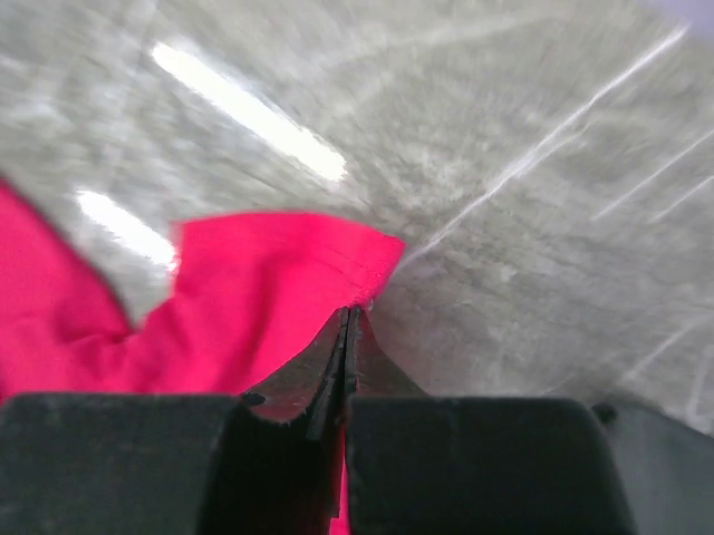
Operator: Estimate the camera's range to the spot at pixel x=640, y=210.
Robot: 20.3 centimetres.
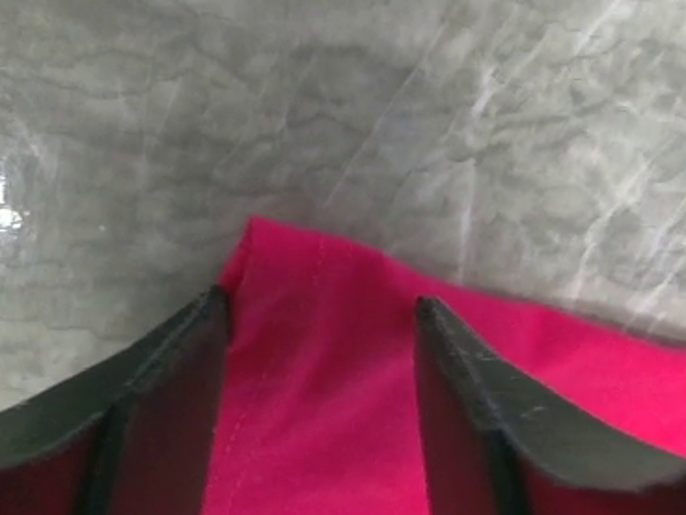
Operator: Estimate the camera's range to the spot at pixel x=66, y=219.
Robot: 13.8 centimetres.
